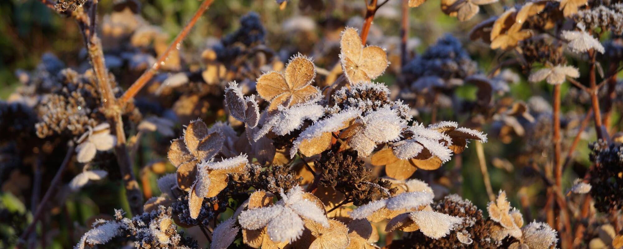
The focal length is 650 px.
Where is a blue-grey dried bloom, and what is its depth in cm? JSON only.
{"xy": [442, 63], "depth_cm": 30.7}
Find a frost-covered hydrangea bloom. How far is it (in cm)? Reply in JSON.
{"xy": [284, 216], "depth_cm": 17.2}
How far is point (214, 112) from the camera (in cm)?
29.5
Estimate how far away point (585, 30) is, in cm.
24.0
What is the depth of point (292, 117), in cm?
18.1
